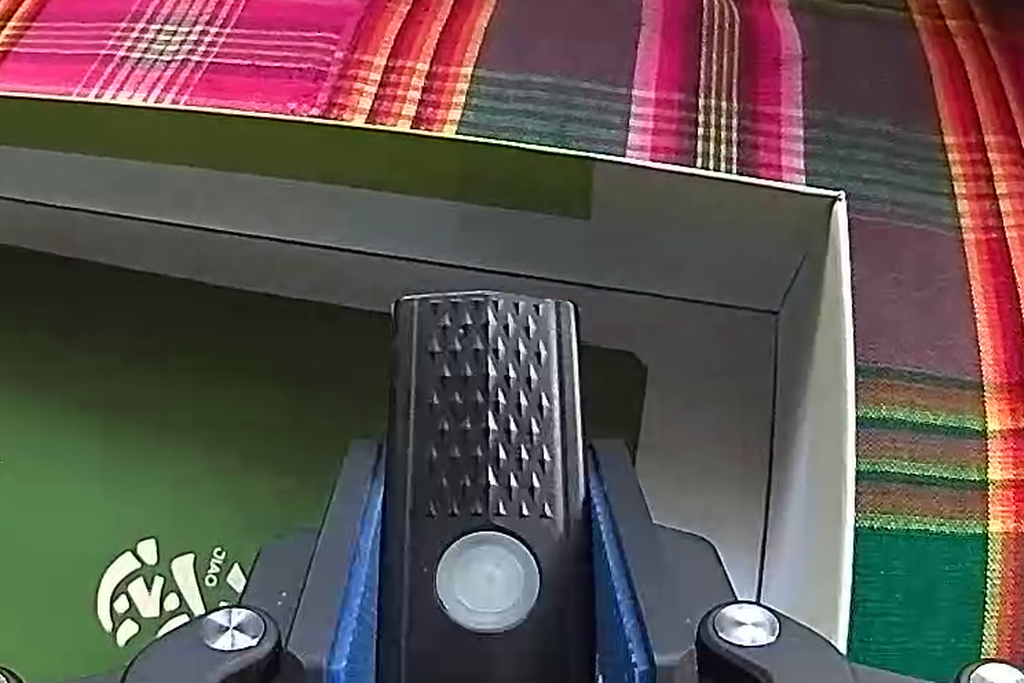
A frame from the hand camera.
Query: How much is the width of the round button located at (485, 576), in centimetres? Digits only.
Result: 1.3
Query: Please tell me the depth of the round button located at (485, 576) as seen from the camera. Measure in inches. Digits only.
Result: 3.9
